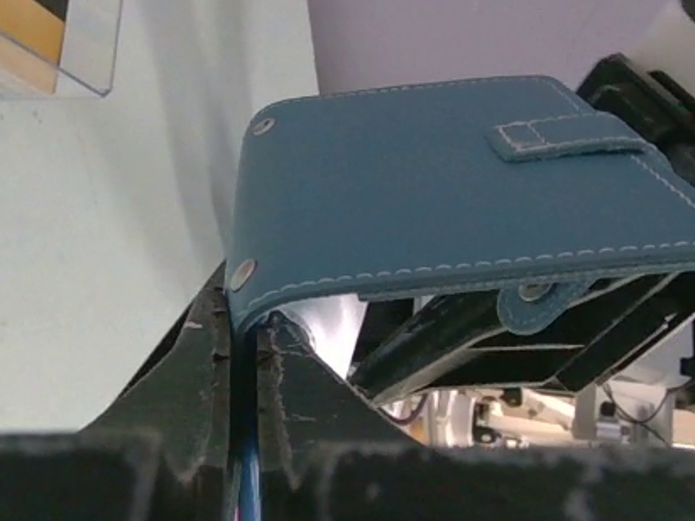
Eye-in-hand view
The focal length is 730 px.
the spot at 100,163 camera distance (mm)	415
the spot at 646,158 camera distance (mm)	147
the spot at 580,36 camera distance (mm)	755
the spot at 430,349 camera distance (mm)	231
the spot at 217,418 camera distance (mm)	83
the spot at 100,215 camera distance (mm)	418
